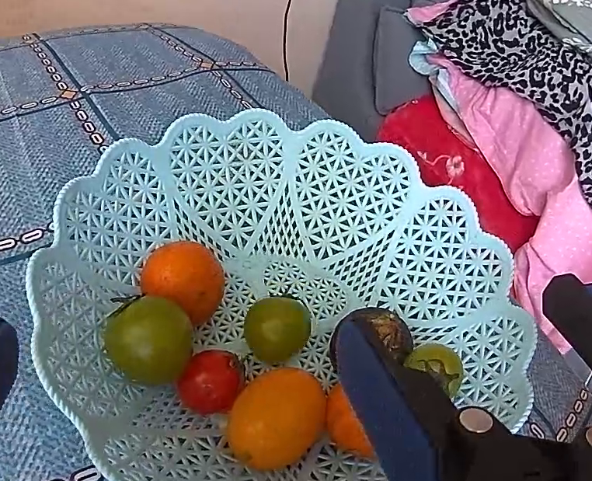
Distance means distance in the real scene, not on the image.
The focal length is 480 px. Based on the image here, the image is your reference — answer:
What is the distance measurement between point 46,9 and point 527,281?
1354 mm

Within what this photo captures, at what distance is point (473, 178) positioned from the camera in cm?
128.1

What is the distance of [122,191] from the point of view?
0.724 ft

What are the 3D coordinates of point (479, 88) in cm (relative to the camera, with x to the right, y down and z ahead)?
(53.9, -40.3, 123.9)

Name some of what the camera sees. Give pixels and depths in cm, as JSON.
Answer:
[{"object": "light-blue lattice basket", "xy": [280, 203], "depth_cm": 27.5}]

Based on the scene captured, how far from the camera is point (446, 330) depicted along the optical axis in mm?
235

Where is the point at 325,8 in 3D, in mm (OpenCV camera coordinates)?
(129, -741, 1434)

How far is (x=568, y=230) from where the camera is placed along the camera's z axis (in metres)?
1.03

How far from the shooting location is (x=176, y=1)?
110.8 centimetres

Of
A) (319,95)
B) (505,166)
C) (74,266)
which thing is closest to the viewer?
(74,266)

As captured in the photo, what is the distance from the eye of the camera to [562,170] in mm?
1048

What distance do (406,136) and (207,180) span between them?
4.063 ft

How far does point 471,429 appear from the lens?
0.08m

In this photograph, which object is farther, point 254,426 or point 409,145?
point 409,145

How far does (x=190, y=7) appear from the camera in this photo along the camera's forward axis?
3.765 ft

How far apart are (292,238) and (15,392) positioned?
168 millimetres

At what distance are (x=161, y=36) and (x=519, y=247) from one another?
1072 millimetres

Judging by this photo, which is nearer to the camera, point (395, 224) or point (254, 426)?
point (254, 426)
